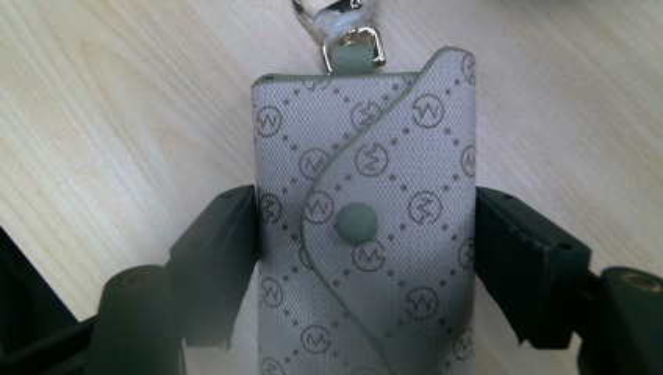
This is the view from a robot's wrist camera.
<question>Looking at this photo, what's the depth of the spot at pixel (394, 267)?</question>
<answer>8.6 centimeters</answer>
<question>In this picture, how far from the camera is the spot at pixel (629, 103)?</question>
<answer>10.4 centimeters</answer>
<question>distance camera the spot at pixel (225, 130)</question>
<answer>11.7 centimeters</answer>
